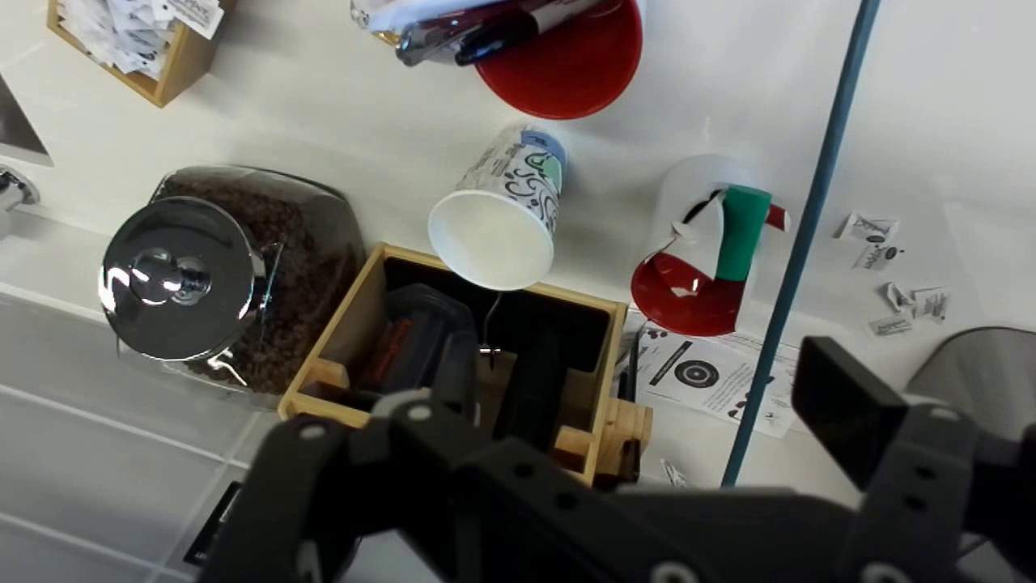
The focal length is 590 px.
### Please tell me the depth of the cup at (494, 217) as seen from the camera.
395 millimeters

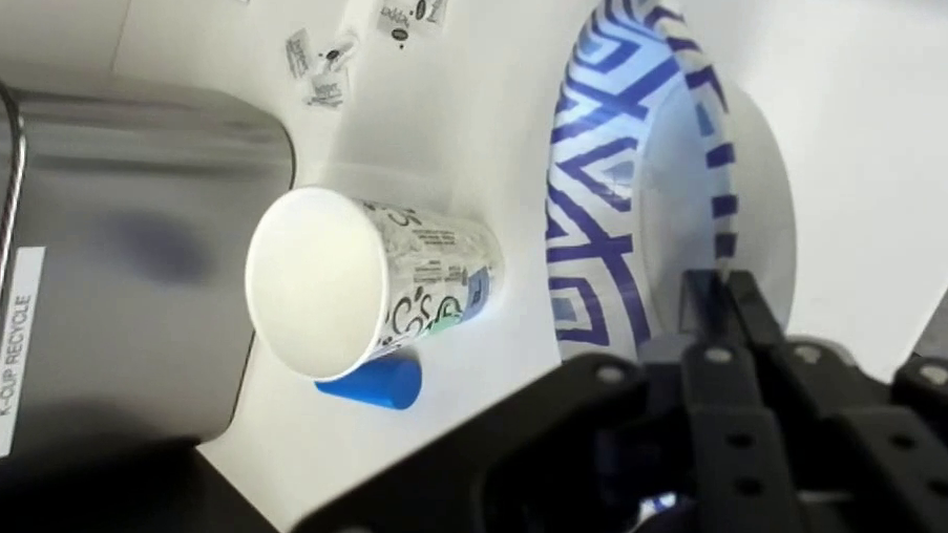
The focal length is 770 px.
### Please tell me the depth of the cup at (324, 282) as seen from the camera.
369 millimeters

